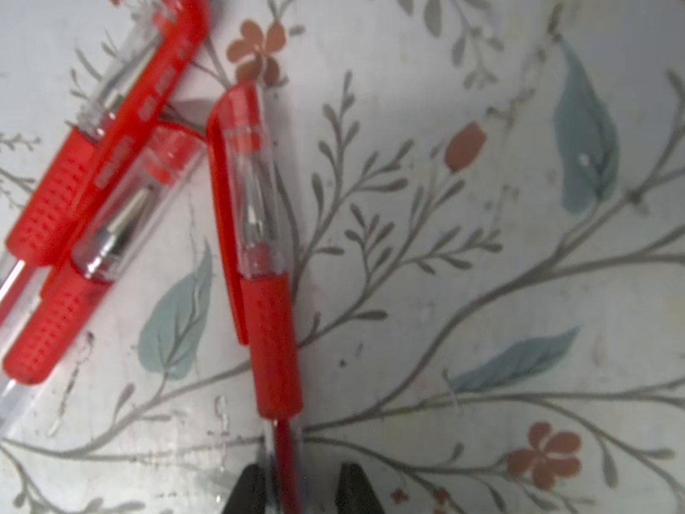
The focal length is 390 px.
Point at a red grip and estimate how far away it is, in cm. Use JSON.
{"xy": [268, 307], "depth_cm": 8.3}
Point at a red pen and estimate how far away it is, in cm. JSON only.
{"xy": [240, 161], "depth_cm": 8.1}
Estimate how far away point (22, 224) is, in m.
0.084
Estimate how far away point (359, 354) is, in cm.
9.1
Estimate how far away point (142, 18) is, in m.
0.084
